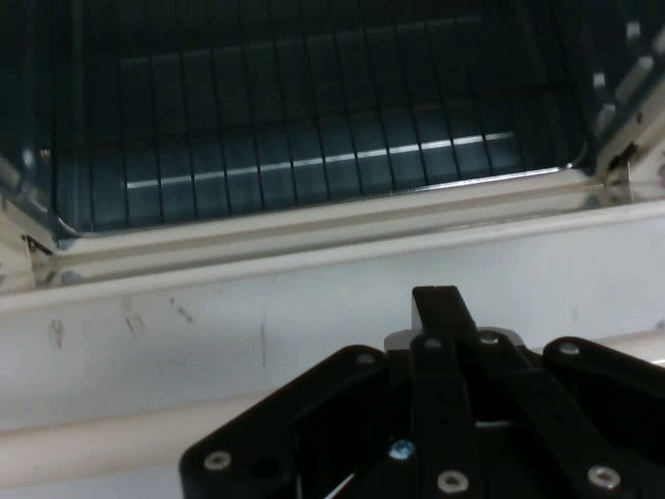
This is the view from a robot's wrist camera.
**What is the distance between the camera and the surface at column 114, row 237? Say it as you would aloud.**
Four hundred fifty-one millimetres.

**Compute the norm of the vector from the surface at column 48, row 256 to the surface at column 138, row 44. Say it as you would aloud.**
One hundred eighty-four millimetres.

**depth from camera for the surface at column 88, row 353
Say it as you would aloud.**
Four hundred sixty-three millimetres.

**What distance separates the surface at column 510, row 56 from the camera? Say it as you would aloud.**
Four hundred ninety-nine millimetres.

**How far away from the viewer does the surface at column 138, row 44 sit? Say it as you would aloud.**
Five hundred four millimetres.

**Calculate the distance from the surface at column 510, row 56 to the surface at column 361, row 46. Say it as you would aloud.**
One hundred eighteen millimetres.

